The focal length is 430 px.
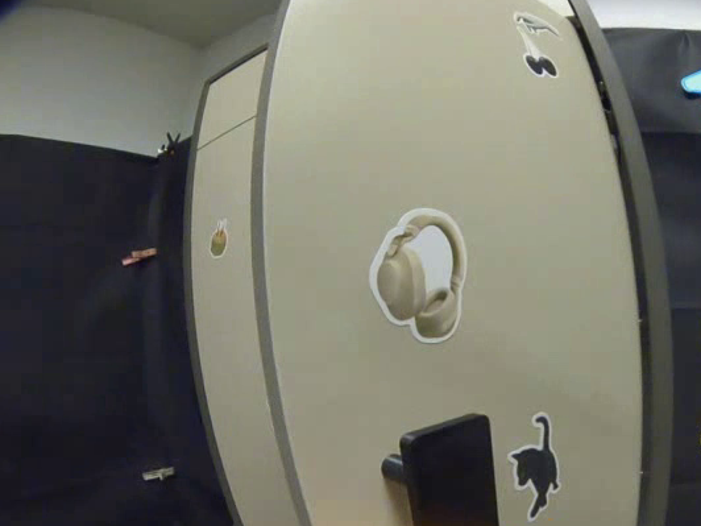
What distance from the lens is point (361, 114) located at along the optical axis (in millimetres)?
151

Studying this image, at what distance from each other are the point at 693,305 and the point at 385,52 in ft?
1.482

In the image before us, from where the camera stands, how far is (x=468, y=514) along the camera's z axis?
9.7 centimetres

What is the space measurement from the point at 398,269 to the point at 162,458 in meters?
1.021

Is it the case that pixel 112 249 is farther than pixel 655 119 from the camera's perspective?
Yes

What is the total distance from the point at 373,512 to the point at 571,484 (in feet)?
0.260

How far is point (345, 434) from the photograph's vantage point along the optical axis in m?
0.132

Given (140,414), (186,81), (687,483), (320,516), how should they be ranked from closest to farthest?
(320,516)
(687,483)
(140,414)
(186,81)

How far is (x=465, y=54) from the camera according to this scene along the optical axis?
15.5 cm

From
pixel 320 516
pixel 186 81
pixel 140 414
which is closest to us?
pixel 320 516

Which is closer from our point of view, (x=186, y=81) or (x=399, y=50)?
(x=399, y=50)

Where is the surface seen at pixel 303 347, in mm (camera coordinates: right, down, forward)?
(-16, 31, 140)

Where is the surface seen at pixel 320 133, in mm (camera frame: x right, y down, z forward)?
(-13, -55, 151)

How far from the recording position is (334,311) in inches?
5.55

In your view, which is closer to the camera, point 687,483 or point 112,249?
point 687,483

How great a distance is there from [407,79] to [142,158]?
47.76 inches

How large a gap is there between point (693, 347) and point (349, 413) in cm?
44.8

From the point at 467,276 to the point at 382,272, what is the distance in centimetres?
2.8

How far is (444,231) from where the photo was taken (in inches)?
5.56

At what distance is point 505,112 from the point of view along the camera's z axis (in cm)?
15.2

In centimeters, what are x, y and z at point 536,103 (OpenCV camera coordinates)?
(7.2, -8.2, 15.8)

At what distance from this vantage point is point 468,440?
0.103 meters

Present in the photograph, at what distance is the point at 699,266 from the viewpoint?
36.6 centimetres
